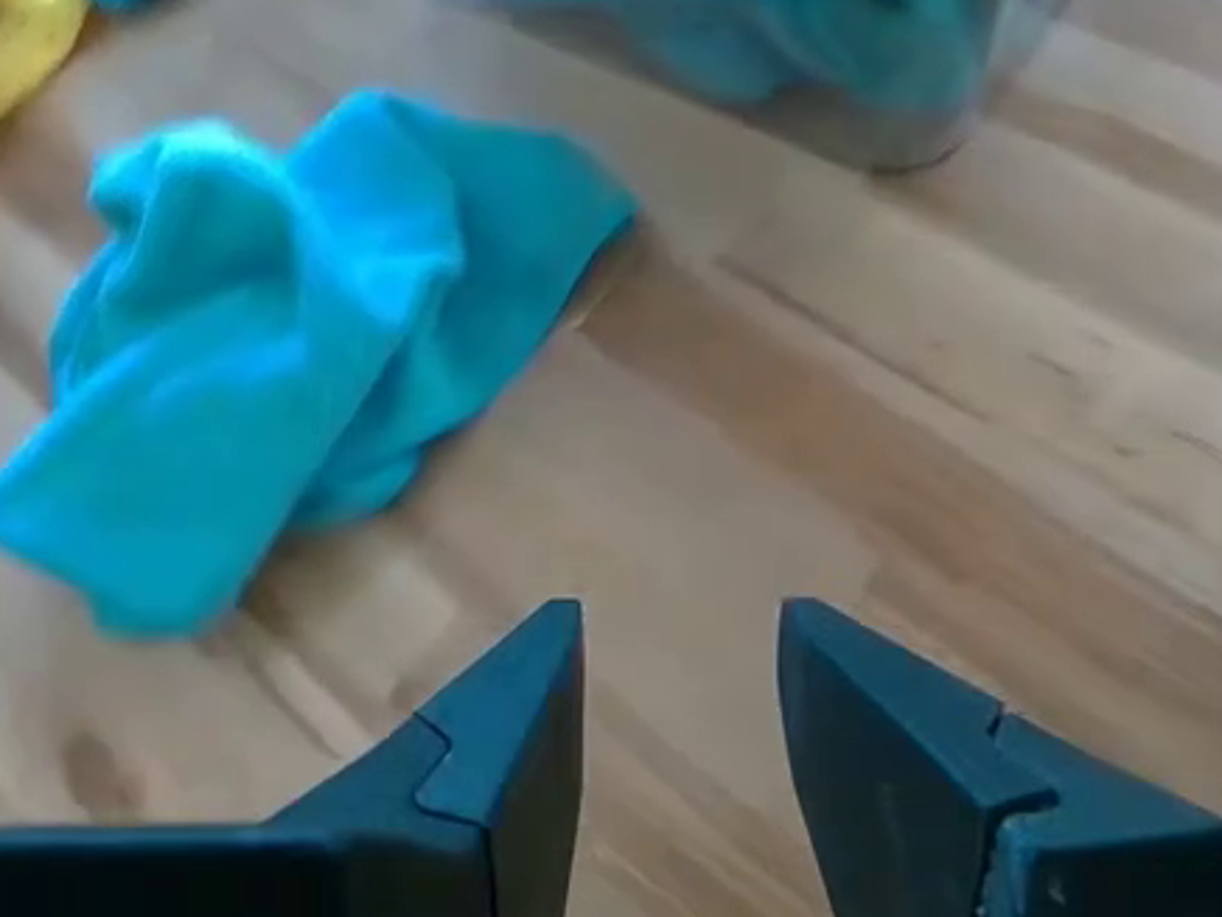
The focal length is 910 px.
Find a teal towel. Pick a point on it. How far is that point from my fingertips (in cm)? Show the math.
Where the fingertips would meet: pixel (696, 637), depth ~ 10.9 cm
Teal towel: pixel (320, 295), depth ~ 25.3 cm
Ahead = object depth - fingertip depth = 25.3 - 10.9 = 14.4 cm
Right of the fingertips ~ -9.0 cm
Down from the fingertips ~ -7.0 cm
Straight-line distance = sqrt(ahead**2 + right**2 + down**2) = sqrt(14.4**2 + (-9.0)**2 + (-7.0)**2) = 18.4 cm
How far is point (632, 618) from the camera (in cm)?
25.9
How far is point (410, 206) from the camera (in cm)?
29.3
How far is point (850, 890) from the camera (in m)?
0.084
